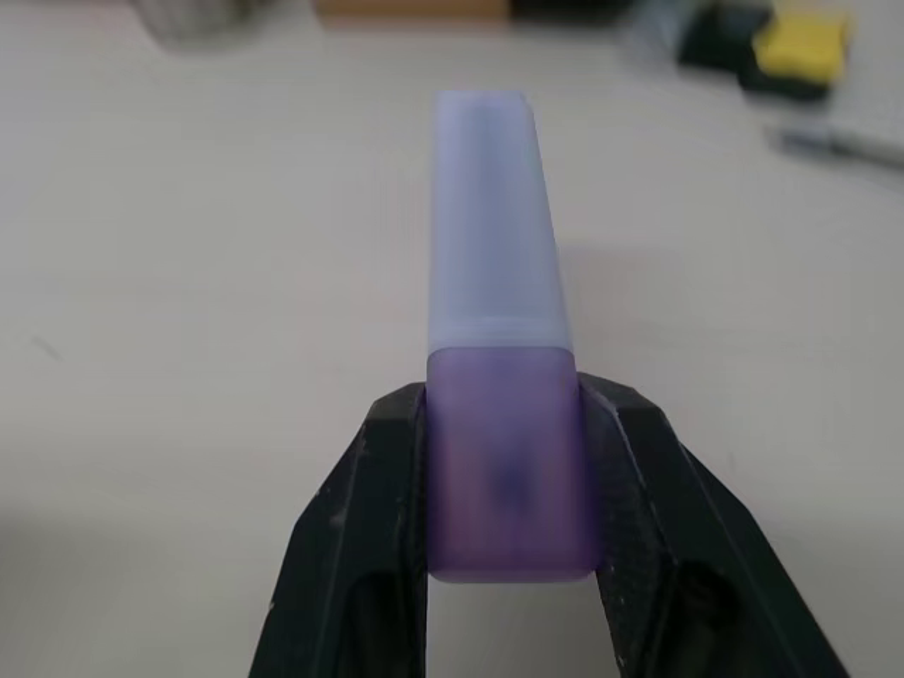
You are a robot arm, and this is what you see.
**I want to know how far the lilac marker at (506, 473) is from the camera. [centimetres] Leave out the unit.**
8.0

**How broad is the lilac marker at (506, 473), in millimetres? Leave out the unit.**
23

